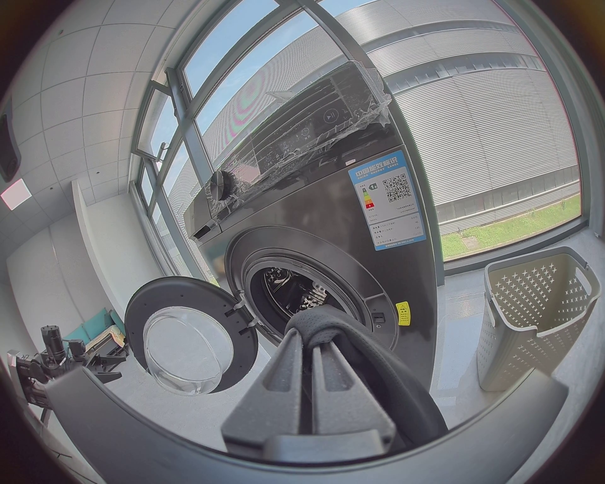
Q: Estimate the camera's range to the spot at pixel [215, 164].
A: 1370mm
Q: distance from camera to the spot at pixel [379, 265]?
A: 216mm
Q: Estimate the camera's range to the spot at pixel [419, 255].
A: 182mm
